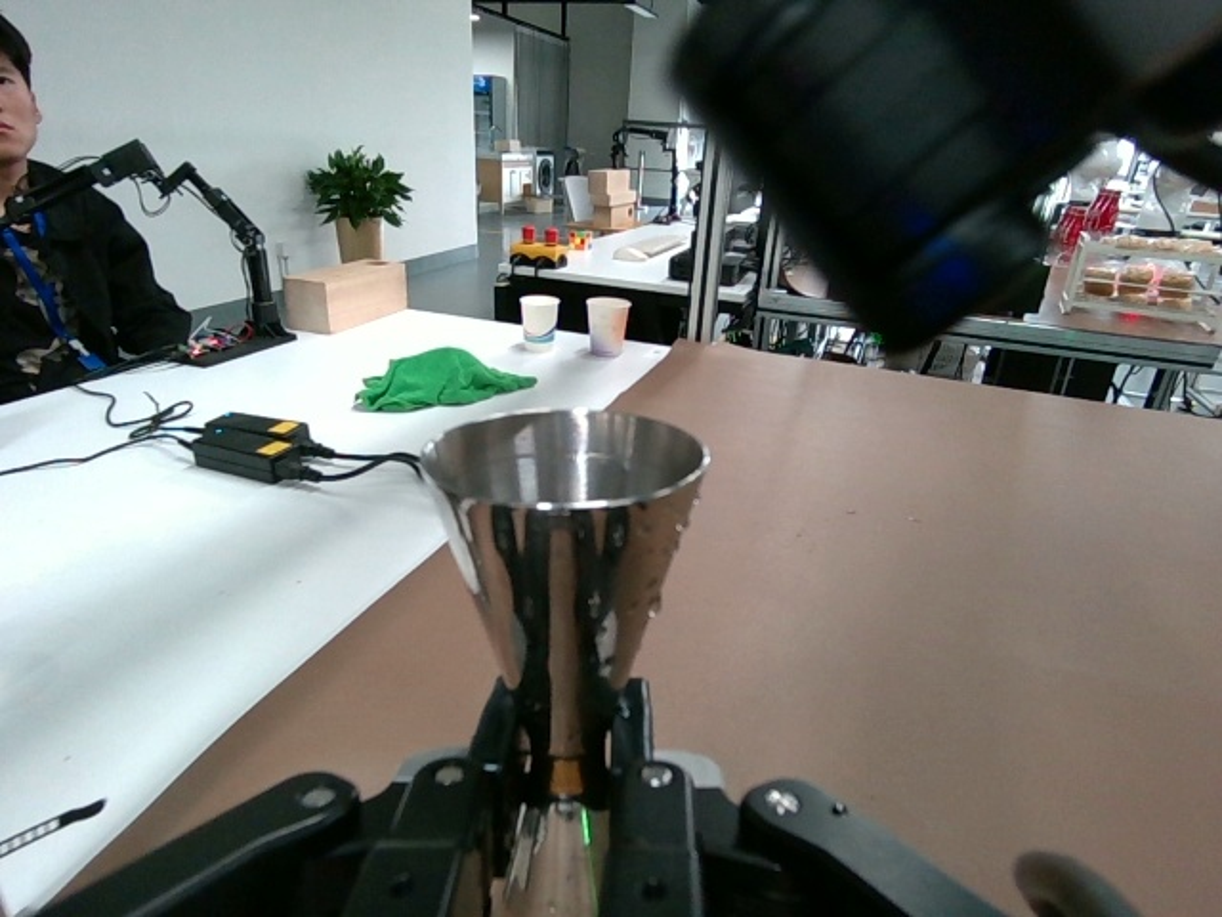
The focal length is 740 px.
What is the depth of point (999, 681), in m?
0.52
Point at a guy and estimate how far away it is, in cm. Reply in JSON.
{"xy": [83, 297], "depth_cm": 143.3}
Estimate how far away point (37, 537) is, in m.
0.64
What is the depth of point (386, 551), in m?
0.66
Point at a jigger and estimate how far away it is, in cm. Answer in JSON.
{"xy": [545, 511], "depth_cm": 10.4}
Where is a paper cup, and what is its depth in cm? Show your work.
Position in the image: (541, 310)
Opposite edges: (539, 295), (539, 350)
Span in the image = 350 - 295 = 55 px
Physical span ≈ 9.4 cm
Distance = focal length × physical span / span in the image = 740 × 9.4 / 55 = 126.5 cm
